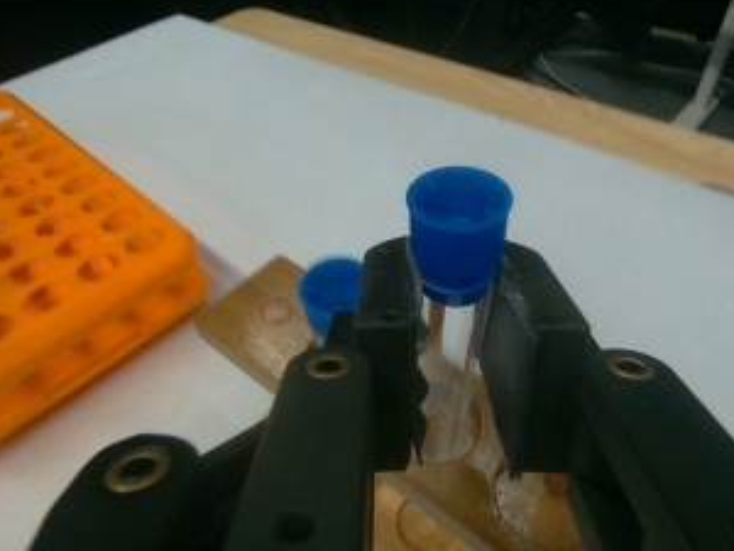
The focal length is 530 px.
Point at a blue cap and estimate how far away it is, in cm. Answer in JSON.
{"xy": [458, 197], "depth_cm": 6.9}
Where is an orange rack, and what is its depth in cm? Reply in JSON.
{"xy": [45, 268], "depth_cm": 22.9}
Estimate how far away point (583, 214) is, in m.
0.31
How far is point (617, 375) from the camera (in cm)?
6.8
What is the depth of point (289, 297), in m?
0.16
